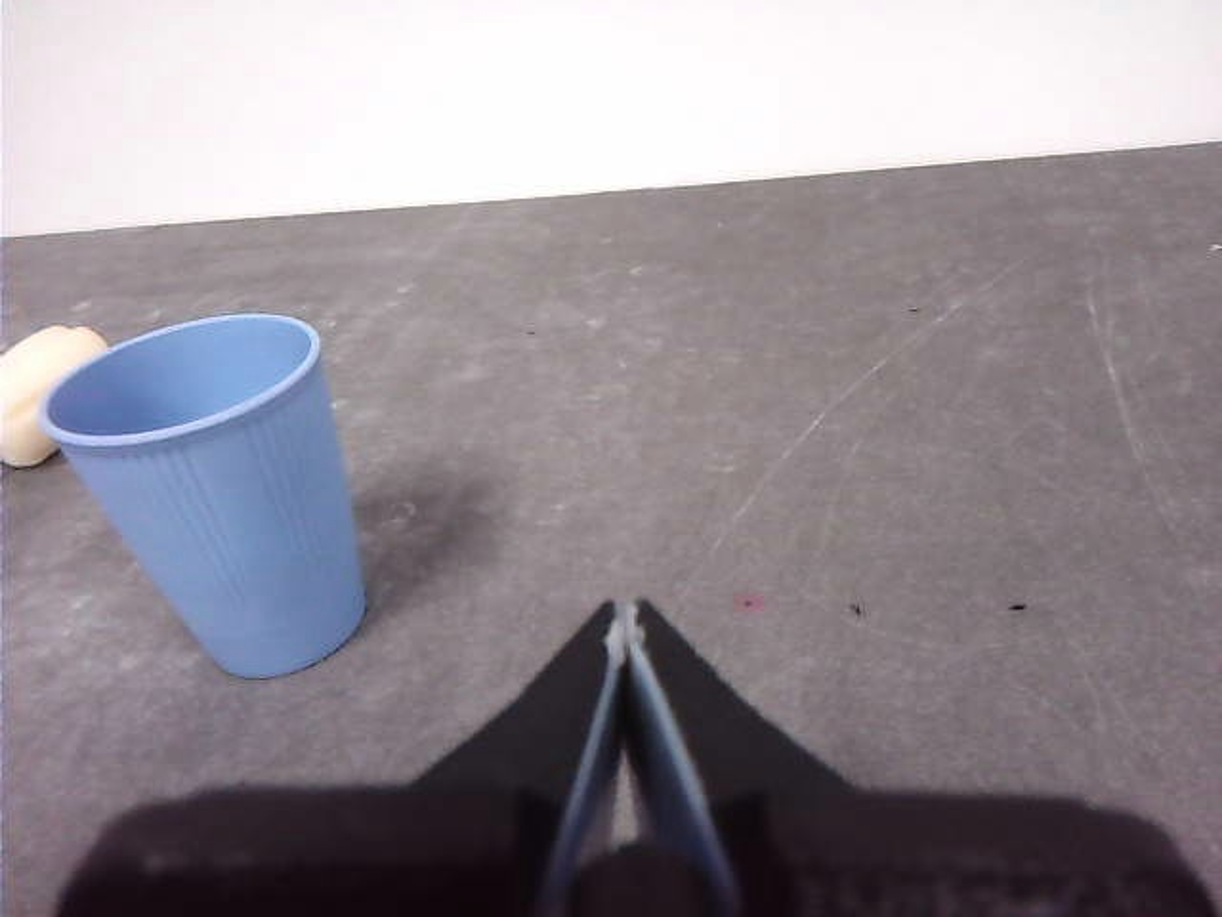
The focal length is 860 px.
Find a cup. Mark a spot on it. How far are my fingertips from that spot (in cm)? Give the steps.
Where the fingertips would meet: at (625, 622), depth ≈ 13.4 cm
Cup: at (197, 428), depth ≈ 23.3 cm
Forward = object depth − fingertip depth = 23.3 − 13.4 = 9.9 cm
Right of the fingertips ≈ -11.5 cm
Down from the fingertips ≈ -3.3 cm
Straight-line distance = √(forward² + right² + down²) = √(9.9² + (-11.5)² + (-3.3)²) = 15.5 cm
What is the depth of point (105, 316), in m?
0.62
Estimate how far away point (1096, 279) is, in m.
0.48
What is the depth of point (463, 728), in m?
0.27
